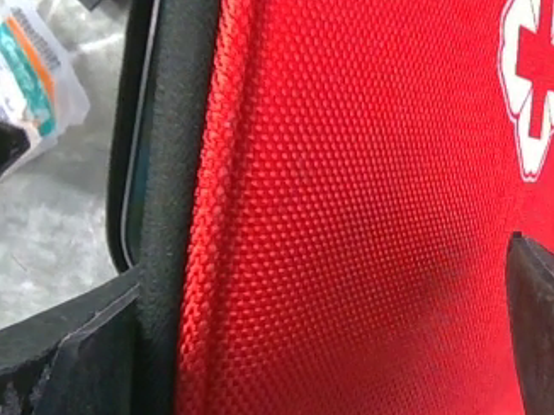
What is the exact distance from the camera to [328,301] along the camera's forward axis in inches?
4.97

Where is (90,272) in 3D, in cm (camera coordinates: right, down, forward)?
(-11.7, 4.1, 45.3)

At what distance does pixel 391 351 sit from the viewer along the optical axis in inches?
5.83

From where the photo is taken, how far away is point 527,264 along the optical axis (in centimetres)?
12.2

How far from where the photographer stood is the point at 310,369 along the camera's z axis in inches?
4.91

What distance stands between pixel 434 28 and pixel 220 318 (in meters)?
0.080

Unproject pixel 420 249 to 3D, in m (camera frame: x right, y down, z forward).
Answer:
(0.033, 0.010, 0.151)

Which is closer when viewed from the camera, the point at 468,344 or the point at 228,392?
the point at 228,392

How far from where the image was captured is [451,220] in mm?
162

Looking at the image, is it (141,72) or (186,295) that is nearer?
(186,295)

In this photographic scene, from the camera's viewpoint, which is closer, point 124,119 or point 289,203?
point 289,203

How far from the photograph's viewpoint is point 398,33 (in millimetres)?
131

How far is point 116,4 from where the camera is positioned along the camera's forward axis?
436 millimetres

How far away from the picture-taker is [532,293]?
0.116m

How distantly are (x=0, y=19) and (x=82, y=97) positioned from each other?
0.079 m

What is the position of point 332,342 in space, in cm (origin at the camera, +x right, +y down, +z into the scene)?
(1.1, 2.6, 12.9)

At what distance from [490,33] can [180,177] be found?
102 mm

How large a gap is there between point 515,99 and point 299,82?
9.9 centimetres

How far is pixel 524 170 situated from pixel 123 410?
14.5 centimetres

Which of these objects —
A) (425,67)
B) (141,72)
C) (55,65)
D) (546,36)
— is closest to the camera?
(425,67)

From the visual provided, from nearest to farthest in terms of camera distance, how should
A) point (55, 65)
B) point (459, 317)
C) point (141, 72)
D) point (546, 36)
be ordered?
point (459, 317), point (546, 36), point (141, 72), point (55, 65)

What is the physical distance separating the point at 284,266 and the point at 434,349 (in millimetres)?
68

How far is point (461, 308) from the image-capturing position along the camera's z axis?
0.572ft
